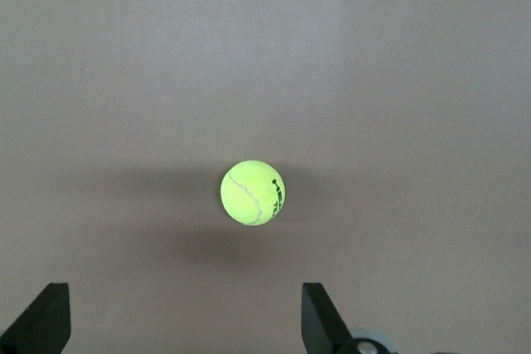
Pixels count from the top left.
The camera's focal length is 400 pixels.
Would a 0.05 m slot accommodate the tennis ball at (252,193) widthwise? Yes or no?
no
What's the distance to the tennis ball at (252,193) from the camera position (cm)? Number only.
38.8
